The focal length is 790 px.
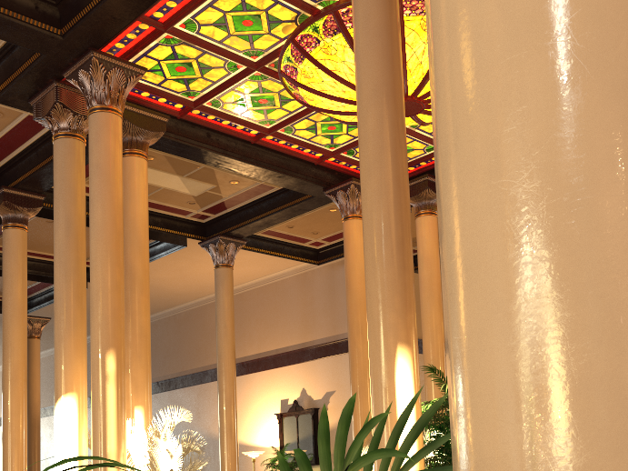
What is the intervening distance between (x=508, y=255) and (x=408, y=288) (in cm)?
483

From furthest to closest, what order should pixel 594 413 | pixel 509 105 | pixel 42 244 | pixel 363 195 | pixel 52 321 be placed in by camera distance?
pixel 52 321, pixel 42 244, pixel 363 195, pixel 509 105, pixel 594 413

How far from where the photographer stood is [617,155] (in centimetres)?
69

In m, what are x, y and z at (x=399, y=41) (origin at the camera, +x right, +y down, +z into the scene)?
(0.61, -1.38, 6.12)

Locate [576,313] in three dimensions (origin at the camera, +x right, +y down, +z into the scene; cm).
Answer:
(23, 6, 66)

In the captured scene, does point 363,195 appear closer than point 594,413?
No

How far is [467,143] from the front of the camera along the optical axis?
79cm

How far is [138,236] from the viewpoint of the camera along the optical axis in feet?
32.3

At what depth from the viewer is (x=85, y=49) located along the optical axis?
29.4ft

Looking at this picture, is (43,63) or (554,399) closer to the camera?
(554,399)

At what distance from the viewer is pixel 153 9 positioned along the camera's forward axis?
884cm

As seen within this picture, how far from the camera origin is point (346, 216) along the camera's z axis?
12807 millimetres

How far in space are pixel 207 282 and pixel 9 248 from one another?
792 cm

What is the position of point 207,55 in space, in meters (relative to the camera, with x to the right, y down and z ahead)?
(-1.24, -2.01, 9.73)

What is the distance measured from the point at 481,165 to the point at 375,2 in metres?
5.57

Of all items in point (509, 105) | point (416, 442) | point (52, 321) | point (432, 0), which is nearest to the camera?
point (509, 105)

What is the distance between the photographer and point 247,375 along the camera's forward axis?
64.4 feet

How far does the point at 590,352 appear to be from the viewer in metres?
0.65

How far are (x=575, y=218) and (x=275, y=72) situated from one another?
31.6 ft

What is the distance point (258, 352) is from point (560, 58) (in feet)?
62.6

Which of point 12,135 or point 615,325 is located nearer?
point 615,325

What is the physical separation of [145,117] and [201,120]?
3.66ft

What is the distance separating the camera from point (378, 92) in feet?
19.4
